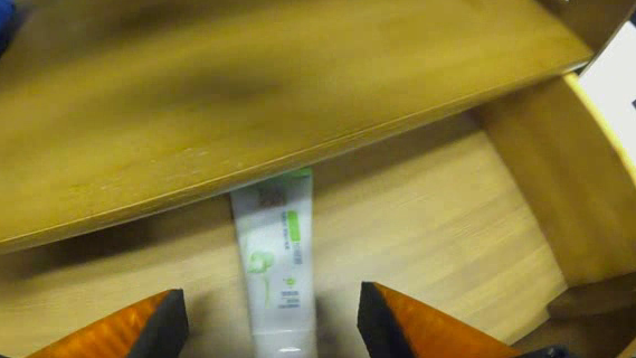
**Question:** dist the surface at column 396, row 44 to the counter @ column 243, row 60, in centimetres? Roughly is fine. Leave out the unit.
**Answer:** 8

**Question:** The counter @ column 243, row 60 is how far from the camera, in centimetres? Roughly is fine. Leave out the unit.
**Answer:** 16

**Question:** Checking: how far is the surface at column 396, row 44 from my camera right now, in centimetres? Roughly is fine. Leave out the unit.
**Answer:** 17

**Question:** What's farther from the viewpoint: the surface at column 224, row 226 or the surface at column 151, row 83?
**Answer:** surface at column 224, row 226

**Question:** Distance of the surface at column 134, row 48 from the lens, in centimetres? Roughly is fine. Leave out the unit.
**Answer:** 16

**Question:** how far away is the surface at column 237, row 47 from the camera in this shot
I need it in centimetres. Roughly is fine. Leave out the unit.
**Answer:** 16

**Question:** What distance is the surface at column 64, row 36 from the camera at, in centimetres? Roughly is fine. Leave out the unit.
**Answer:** 16

